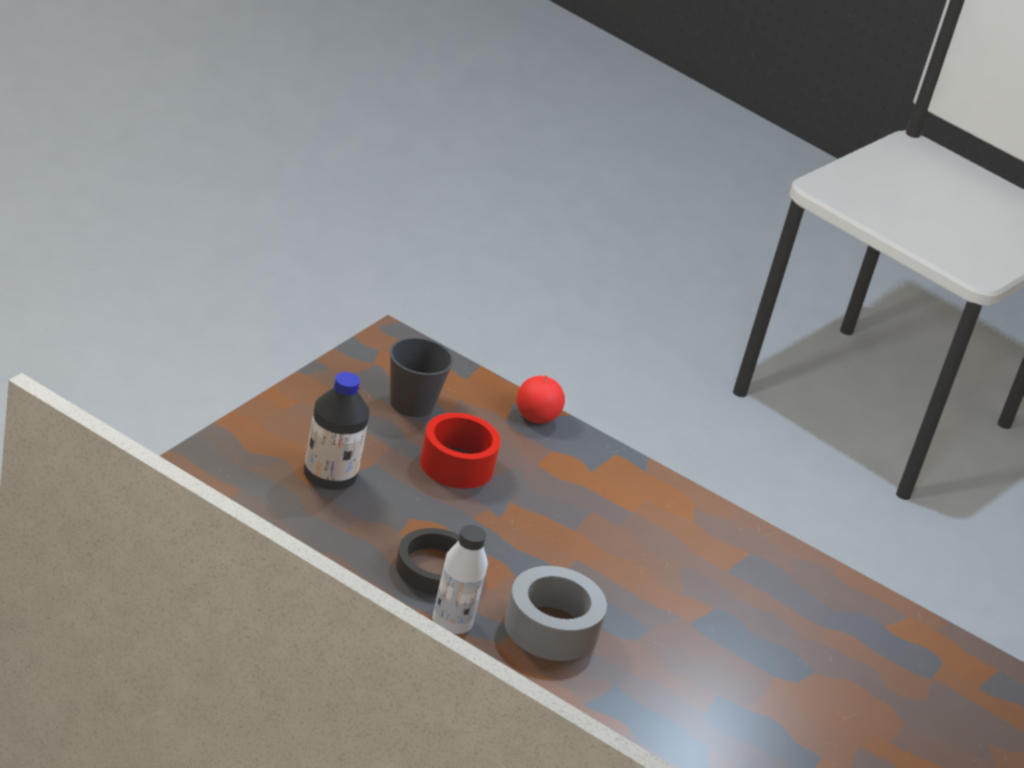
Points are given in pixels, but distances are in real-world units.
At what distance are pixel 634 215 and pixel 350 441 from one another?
2.11 metres

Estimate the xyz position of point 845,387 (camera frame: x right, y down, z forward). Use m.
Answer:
(0.652, 0.007, 4.321)

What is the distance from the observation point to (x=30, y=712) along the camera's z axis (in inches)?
103.27

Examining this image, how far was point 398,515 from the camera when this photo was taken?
2.73 meters

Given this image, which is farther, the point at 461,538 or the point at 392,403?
the point at 392,403

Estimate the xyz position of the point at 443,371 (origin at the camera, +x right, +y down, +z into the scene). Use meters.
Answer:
(-0.089, -0.016, 2.861)

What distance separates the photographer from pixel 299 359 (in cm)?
403.9

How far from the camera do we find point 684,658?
8.561ft

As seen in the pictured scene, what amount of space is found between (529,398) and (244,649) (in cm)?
68.4

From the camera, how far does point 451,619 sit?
2.55m

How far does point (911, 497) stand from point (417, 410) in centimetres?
145.6

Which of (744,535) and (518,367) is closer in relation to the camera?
(744,535)

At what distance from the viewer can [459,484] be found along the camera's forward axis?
2.79 meters

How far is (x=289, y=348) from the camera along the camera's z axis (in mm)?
4061

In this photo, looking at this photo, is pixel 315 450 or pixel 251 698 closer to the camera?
pixel 251 698

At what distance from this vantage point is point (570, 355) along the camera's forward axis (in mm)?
4225

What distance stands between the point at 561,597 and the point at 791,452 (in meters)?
1.55
